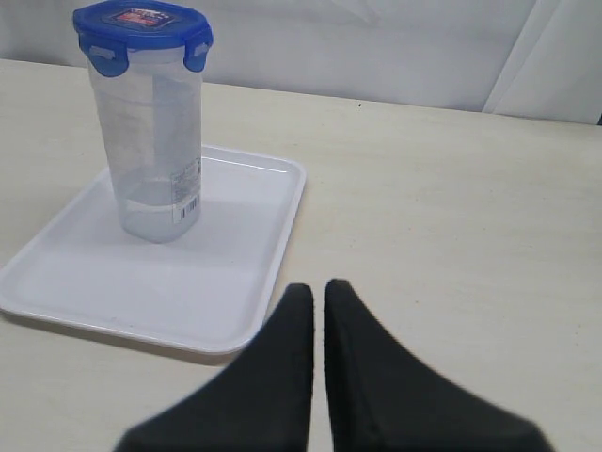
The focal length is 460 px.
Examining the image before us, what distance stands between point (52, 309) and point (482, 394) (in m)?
0.30

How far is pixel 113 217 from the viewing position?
42.0cm

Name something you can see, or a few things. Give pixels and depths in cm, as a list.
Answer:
- small barcode label (189, 201): 39.2 cm

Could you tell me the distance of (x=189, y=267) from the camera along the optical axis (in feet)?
1.25

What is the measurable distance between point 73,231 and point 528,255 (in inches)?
16.15

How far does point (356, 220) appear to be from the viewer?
454mm

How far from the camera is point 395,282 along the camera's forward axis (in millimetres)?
391

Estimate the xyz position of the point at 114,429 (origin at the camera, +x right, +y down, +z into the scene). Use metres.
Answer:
(-0.108, 0.129, 0.271)

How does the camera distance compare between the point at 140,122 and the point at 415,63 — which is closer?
the point at 140,122

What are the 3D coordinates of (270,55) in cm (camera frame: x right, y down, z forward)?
(-4.3, -21.7, 66.8)

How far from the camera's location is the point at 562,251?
1.474 feet

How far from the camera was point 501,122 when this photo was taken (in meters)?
0.69

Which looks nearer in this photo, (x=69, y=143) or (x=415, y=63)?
(x=69, y=143)

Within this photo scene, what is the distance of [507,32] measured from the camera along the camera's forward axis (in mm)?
630

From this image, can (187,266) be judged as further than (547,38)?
No

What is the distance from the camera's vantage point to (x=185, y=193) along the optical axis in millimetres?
379

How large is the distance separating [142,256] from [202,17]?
0.635ft

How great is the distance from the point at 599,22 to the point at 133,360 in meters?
0.68
